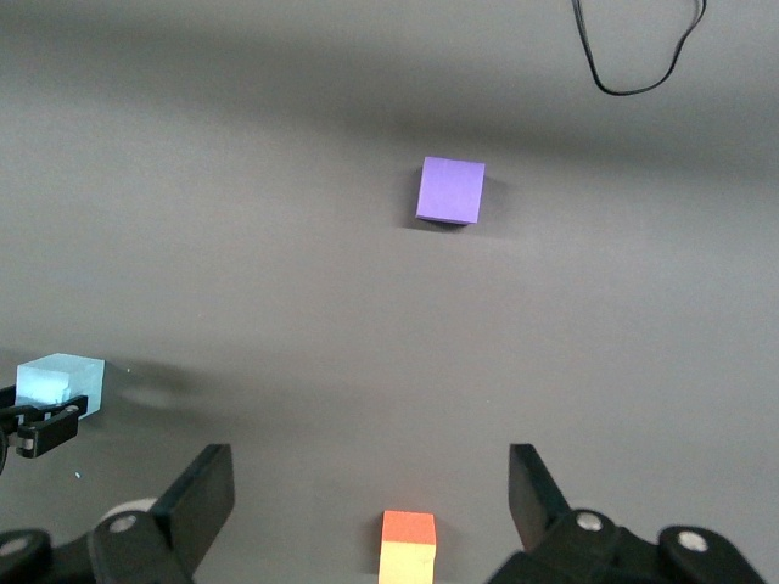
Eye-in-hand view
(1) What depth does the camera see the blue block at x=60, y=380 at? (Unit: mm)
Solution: 504 millimetres
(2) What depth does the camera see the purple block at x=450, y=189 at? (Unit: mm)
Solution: 475 millimetres
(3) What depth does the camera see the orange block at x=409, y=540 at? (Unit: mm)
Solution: 518 millimetres
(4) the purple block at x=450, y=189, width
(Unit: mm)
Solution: 64 millimetres
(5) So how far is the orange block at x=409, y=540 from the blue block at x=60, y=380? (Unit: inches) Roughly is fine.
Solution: 16 inches
